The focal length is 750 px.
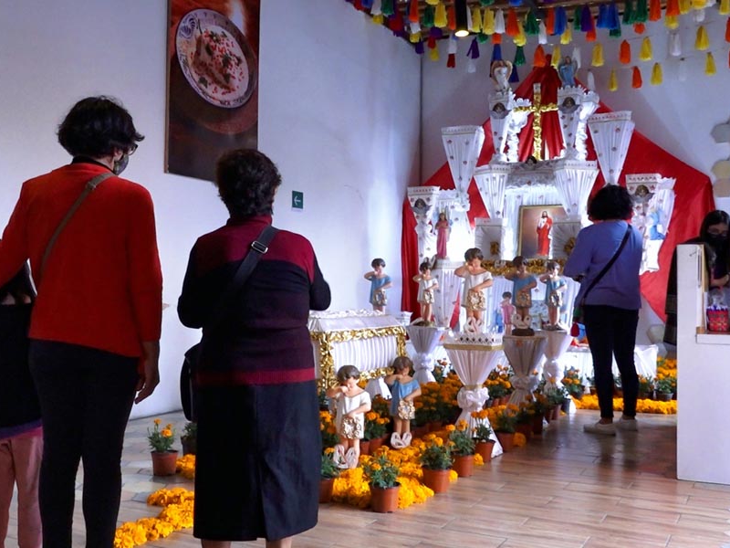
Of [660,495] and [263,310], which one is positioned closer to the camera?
[263,310]

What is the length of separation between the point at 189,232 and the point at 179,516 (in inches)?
159

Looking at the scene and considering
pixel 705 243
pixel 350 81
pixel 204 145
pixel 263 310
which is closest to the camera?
pixel 263 310

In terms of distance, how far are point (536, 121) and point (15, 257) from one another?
8.81m

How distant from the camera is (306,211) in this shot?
28.8 feet

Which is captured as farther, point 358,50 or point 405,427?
point 358,50

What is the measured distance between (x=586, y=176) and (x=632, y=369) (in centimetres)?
437

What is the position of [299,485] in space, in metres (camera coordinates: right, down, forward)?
(-0.20, 0.65, 2.31)

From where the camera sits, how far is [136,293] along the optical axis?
2.11m

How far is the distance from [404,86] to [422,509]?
8467mm

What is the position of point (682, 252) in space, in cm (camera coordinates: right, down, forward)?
(183, -12, 432)

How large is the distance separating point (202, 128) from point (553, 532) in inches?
202

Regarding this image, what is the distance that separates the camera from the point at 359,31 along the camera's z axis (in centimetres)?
990

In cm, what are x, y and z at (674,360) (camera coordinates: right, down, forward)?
(345, 96, 832)

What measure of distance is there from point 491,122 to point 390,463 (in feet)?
23.2

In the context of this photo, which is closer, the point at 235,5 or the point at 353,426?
the point at 353,426

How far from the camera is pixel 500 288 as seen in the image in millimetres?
10043

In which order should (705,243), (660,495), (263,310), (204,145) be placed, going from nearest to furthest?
(263,310) → (660,495) → (705,243) → (204,145)

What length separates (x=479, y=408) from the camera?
4.98m

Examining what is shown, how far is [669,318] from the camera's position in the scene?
4.94 metres

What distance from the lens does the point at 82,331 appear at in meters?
2.06

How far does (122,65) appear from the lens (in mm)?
6277

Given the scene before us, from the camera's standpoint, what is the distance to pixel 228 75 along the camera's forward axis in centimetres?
740
